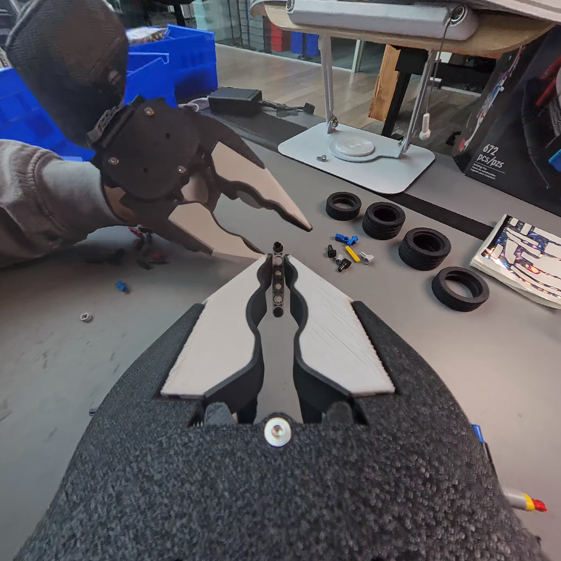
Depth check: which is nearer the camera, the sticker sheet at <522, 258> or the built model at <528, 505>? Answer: The built model.
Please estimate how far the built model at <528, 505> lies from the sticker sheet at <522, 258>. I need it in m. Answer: ~0.216 metres.
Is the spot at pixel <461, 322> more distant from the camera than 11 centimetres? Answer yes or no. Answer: Yes.
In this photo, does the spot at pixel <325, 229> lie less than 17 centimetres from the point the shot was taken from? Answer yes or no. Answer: No.
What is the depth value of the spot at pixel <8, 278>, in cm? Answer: ~24.5 centimetres.
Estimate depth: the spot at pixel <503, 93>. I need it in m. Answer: ~0.291 metres.
